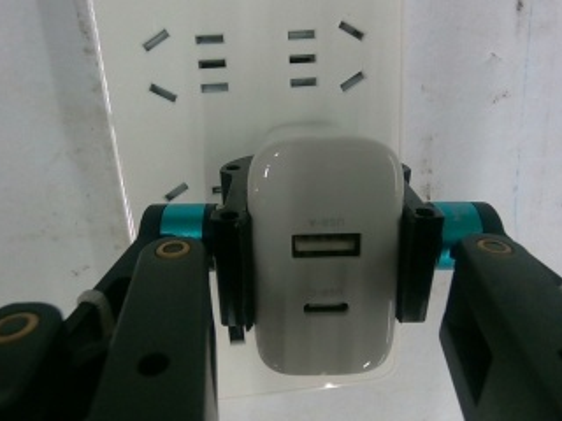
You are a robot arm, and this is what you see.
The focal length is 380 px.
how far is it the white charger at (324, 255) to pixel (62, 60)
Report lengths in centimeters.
Somewhere around 11.3 cm.
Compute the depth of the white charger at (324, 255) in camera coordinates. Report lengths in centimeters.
The camera is 7.6 cm from the white charger at (324, 255).
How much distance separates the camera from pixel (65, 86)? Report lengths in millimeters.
Roughly 129 mm.
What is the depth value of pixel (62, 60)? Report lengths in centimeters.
Looks like 12.7 cm.
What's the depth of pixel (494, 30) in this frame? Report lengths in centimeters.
14.0 cm.
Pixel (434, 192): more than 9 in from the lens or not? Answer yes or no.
no
